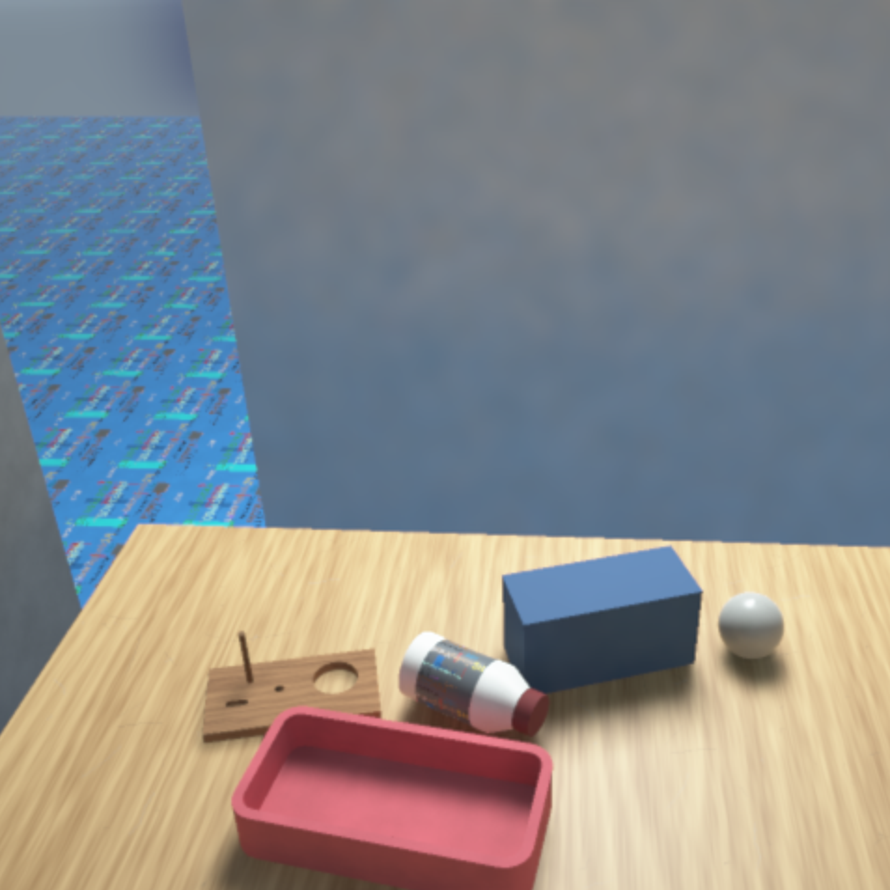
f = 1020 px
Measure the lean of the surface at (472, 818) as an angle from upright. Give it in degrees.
90°
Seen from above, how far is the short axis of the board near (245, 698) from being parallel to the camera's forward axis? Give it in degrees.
7°
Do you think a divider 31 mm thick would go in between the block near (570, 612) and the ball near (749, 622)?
nope
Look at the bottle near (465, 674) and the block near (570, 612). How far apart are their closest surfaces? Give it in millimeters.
7 mm
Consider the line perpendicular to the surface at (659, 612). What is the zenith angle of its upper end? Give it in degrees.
90°
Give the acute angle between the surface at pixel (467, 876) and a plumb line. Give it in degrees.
0°
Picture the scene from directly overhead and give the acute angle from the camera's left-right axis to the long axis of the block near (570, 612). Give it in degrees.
12°
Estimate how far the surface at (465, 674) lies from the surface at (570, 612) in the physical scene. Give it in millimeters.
85 mm
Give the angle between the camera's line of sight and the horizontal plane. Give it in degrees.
30°
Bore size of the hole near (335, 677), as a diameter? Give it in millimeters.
34 mm
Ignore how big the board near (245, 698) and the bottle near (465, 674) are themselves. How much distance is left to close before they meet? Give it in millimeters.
17 mm
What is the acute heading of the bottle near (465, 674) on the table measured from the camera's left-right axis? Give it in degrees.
34°
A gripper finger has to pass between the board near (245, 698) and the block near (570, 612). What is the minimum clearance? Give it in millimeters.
99 mm
